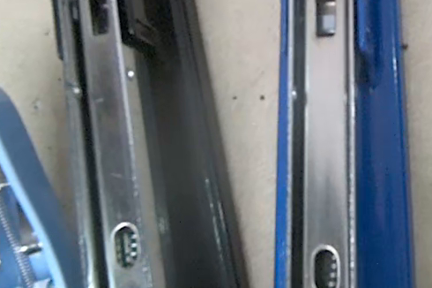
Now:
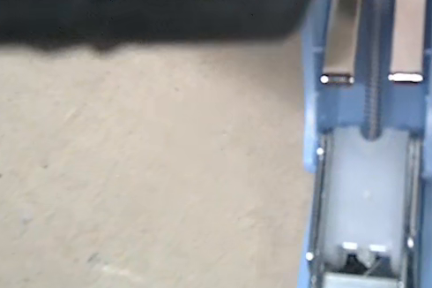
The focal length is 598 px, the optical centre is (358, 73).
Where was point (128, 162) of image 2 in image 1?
out of view
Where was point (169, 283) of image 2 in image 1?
out of view
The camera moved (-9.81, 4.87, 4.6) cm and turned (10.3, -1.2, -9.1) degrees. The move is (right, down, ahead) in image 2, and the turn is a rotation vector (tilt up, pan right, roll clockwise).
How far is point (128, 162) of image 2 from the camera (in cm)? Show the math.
Match in image 1: out of view, so can't triangulate
Estimated depth ≈ 12.3 cm
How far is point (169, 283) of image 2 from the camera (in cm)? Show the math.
Match in image 1: out of view, so can't triangulate
Estimated depth ≈ 11.2 cm
